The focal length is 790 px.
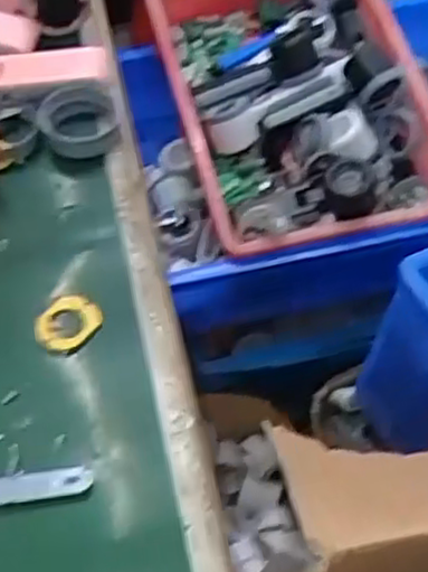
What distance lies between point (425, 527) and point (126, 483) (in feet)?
0.53

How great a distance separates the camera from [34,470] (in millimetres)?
425

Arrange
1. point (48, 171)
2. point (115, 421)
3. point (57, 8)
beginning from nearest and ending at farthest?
point (115, 421) < point (48, 171) < point (57, 8)

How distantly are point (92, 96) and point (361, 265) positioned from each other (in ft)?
1.44

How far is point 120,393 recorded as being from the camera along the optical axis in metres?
0.46

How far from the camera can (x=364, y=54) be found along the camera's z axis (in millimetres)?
984

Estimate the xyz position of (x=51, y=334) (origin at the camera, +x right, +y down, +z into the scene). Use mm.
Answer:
(-100, 30, 481)

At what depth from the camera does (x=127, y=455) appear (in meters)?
0.44

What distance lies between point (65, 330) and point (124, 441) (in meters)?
0.08

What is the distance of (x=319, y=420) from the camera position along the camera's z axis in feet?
3.21

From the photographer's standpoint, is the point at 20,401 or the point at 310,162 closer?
the point at 20,401

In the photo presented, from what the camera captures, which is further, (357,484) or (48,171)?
(48,171)

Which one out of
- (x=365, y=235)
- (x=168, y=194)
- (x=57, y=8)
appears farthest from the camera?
(x=168, y=194)

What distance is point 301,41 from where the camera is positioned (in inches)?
40.38

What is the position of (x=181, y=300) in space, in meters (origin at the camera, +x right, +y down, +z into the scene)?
(-0.037, 0.017, 0.900)

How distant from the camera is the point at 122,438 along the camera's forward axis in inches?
17.45

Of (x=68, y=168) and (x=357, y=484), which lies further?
(x=68, y=168)

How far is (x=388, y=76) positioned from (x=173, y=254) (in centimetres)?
32.6

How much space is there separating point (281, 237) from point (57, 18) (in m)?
0.35

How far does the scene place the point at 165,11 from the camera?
3.613ft

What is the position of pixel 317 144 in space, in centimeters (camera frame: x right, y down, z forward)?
(12.0, -16.4, 95.7)

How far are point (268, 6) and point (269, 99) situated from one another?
0.22 metres

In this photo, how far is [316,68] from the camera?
101.8cm
